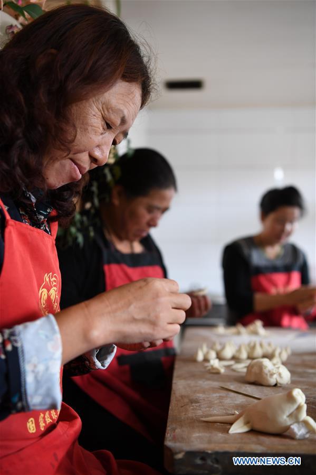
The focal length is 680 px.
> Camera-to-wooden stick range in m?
1.27
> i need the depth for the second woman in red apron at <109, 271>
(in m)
1.77
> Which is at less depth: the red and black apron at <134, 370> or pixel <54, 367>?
pixel <54, 367>
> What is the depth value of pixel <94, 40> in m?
1.08
